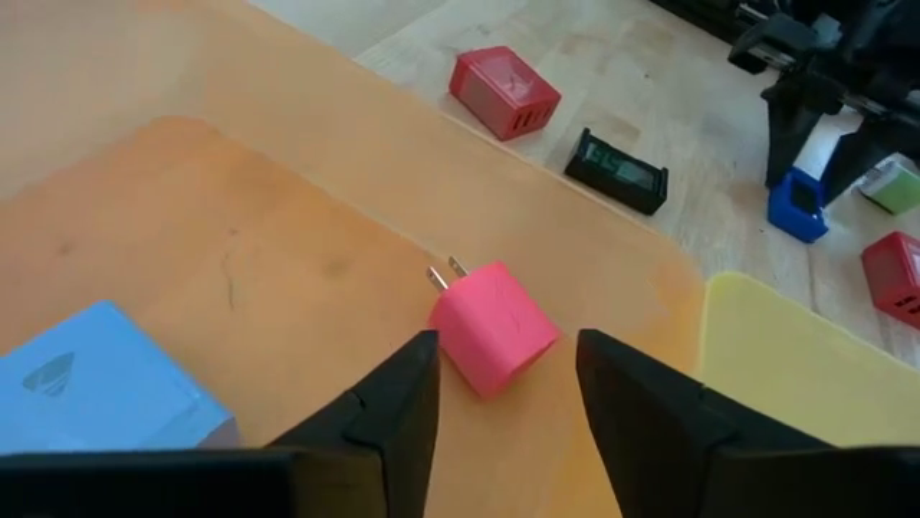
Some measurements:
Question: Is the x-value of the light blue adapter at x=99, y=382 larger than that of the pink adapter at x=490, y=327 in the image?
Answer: no

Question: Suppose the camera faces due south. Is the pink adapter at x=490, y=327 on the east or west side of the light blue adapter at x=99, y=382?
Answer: west

